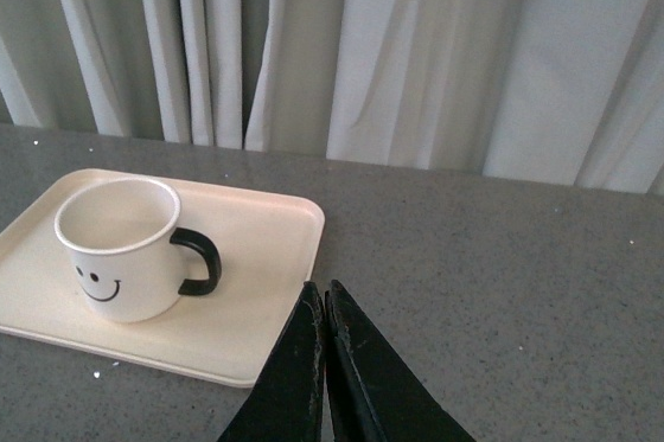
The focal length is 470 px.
Prompt: Let's figure out how wide the mug near (x=120, y=234) is. (Unit: centimetres) Return JSON.
Response: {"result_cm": 8}

